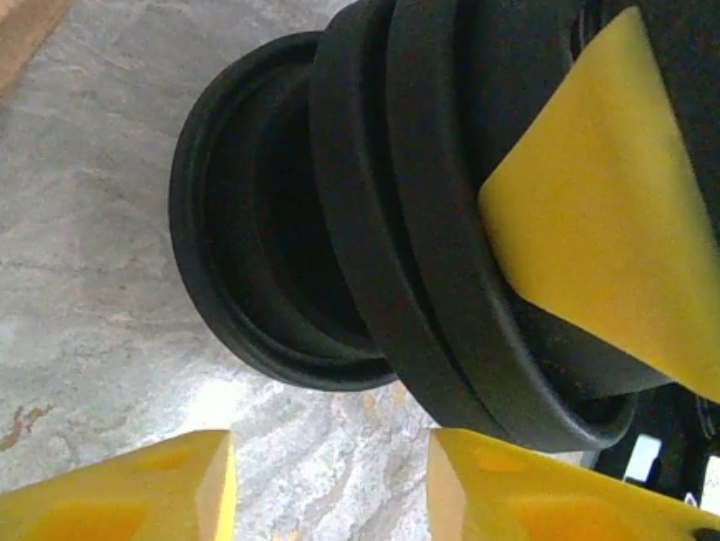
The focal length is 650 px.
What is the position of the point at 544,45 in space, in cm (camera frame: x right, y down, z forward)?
(2.5, -3.0, 8.7)

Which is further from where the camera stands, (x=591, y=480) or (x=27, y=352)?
(x=27, y=352)

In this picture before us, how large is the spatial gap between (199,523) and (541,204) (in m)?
0.052

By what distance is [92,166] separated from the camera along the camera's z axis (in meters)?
0.132

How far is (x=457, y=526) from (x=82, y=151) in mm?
103

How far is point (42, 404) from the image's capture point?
0.126 meters

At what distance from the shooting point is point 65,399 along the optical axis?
12.9cm

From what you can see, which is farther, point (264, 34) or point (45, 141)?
point (264, 34)

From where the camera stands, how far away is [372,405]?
0.566ft

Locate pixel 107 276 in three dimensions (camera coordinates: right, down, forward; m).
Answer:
(-0.053, 0.001, 0.134)

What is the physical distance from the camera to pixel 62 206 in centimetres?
12.9

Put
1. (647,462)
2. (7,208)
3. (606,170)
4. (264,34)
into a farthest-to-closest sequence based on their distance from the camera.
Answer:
(647,462), (264,34), (7,208), (606,170)

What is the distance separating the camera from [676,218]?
0.055 m

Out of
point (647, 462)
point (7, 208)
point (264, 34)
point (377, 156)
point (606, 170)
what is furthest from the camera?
point (647, 462)

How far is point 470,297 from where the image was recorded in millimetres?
85

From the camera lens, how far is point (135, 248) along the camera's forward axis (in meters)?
0.138

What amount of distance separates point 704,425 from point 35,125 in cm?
22.8

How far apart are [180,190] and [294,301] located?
0.036 meters

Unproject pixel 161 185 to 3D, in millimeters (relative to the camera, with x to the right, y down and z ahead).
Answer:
(-44, -19, 141)

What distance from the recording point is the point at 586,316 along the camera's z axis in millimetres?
72

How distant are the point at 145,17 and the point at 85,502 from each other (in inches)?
4.28

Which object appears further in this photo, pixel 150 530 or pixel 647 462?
pixel 647 462

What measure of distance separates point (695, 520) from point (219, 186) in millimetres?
100
